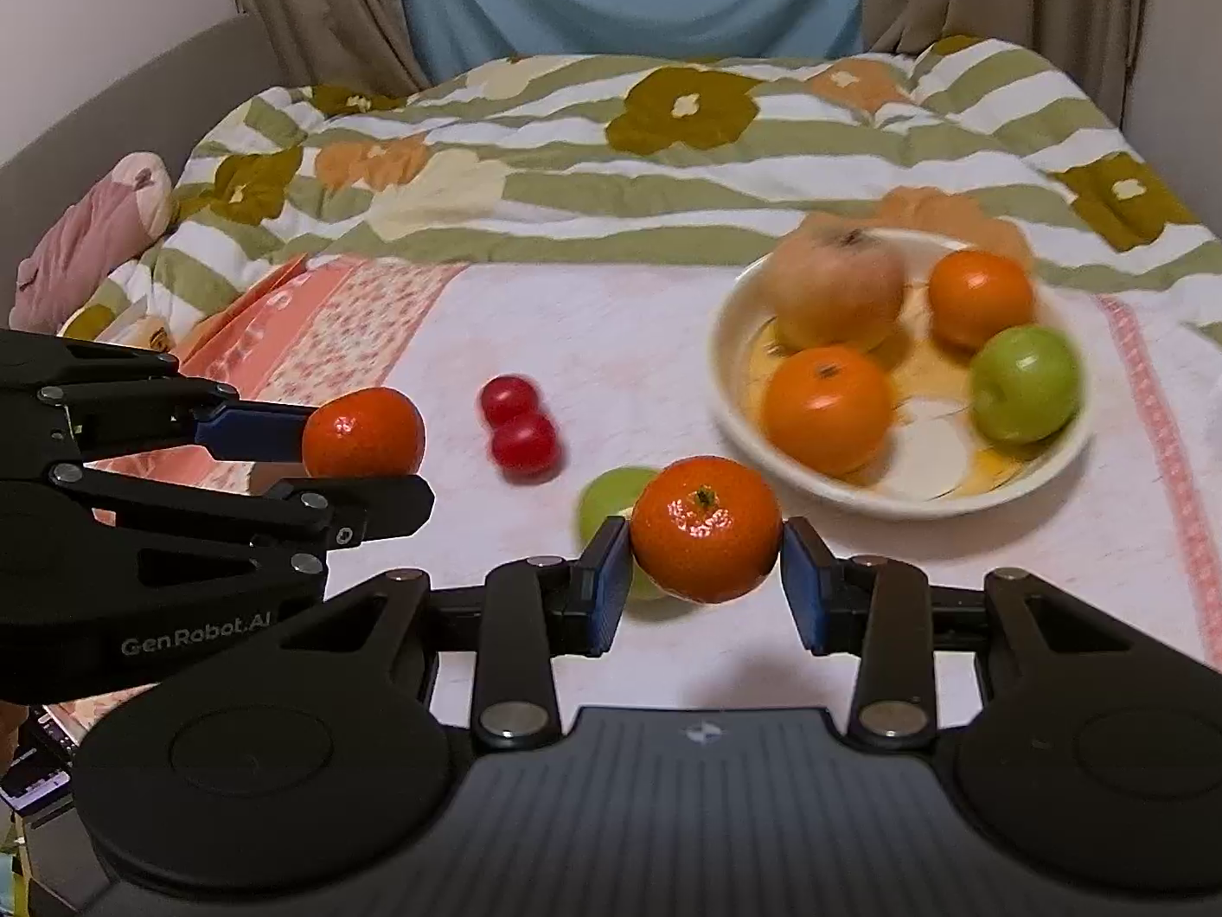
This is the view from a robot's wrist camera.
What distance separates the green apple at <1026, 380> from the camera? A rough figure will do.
I'd say 25 centimeters.
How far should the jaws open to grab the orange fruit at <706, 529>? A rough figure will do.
I'd say 3 centimeters.
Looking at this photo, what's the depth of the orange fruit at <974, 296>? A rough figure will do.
Estimated at 30 centimeters.
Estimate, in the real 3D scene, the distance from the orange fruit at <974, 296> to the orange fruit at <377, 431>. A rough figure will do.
Roughly 27 centimeters in a straight line.
